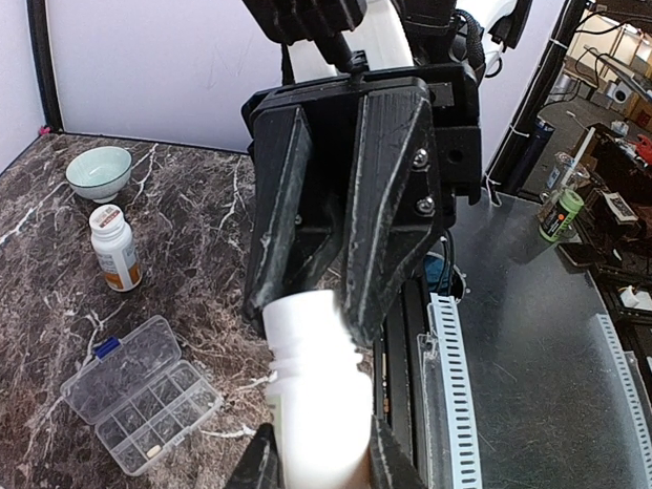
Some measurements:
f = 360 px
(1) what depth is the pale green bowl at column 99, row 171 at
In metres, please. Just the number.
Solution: 0.49
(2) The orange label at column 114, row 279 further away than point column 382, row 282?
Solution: Yes.
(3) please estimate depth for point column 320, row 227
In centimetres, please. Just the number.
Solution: 15
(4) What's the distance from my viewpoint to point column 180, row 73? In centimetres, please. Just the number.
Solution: 61
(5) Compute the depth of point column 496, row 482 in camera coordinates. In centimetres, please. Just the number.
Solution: 32
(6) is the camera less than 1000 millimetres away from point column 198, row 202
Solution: Yes.
